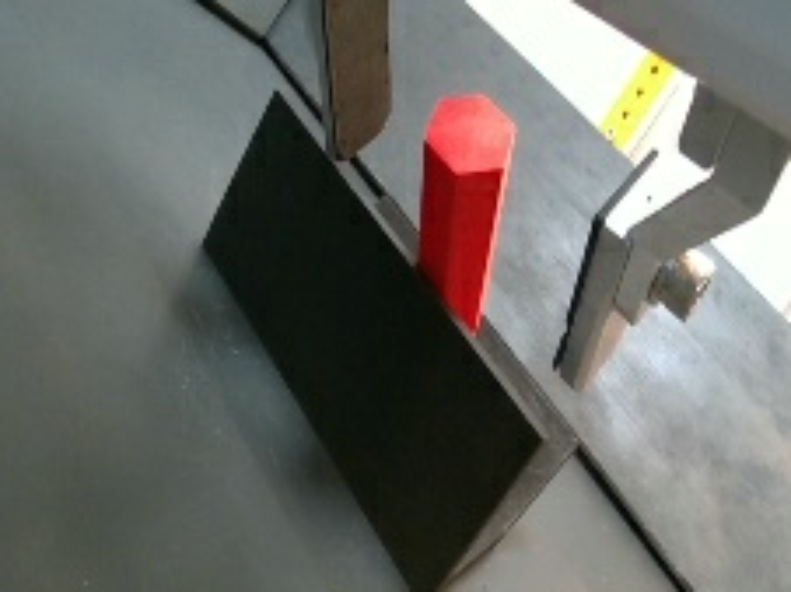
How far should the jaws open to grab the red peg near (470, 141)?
2.5 cm
